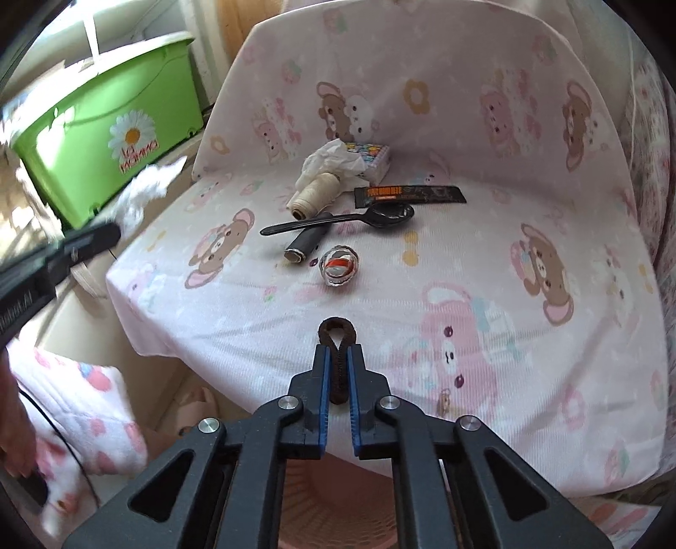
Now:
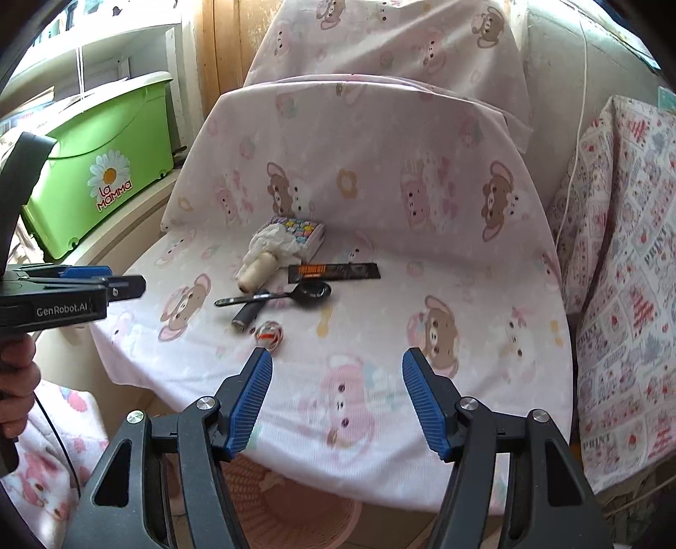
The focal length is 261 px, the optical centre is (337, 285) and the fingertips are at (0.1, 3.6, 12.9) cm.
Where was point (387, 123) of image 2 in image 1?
[456, 32]
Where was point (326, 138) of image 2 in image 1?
[387, 49]
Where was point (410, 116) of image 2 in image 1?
[481, 25]
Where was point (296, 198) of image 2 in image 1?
[355, 119]
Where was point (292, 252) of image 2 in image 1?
[358, 171]
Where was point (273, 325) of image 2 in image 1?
[346, 250]
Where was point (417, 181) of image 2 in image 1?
[498, 93]
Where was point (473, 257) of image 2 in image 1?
[558, 188]
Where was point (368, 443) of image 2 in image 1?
[491, 410]
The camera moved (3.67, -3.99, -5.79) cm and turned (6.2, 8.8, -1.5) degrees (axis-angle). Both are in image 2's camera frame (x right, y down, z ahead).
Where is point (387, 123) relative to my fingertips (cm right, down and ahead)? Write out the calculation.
In image 1: (456, 32)
Lens distortion: too large to triangulate
Depth ≈ 21.3 cm
Right of the camera ≈ 4.8 cm
Down from the camera ≈ -15.6 cm
From the fingertips = (right, down, depth) − fingertips = (4.8, -15.6, 21.3) − (0.1, 3.6, 12.9) = (4.7, -19.2, 8.4) cm
Would closing now pinch that exact spot? no
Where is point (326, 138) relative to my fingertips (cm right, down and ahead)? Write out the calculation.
In image 1: (387, 49)
Lens distortion: too large to triangulate
Depth ≈ 24.5 cm
Right of the camera ≈ -1.2 cm
Down from the camera ≈ -15.6 cm
From the fingertips = (right, down, depth) − fingertips = (-1.2, -15.6, 24.5) − (0.1, 3.6, 12.9) = (-1.3, -19.2, 11.6) cm
Would closing now pinch that exact spot? no
